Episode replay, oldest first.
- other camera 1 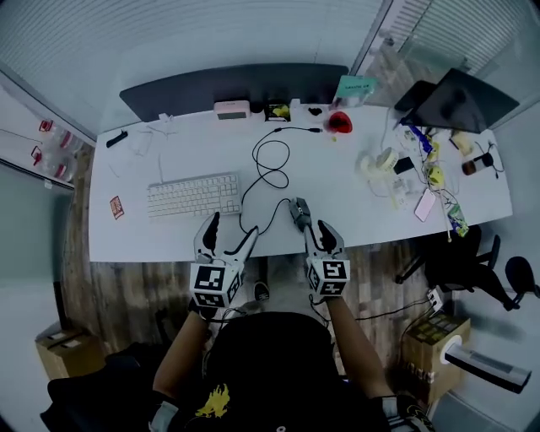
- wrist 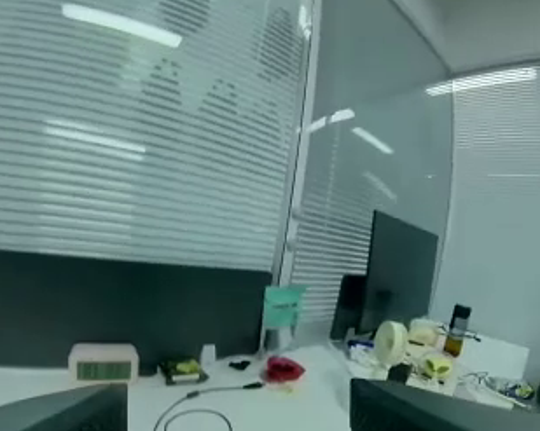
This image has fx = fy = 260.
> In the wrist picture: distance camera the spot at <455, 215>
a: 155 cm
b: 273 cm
a
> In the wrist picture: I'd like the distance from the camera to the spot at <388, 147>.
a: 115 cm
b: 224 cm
a
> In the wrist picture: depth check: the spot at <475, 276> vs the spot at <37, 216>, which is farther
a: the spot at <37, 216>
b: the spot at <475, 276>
b
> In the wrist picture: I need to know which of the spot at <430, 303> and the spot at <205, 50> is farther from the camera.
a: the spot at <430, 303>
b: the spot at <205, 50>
a
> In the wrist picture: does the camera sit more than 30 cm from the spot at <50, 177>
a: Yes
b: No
a
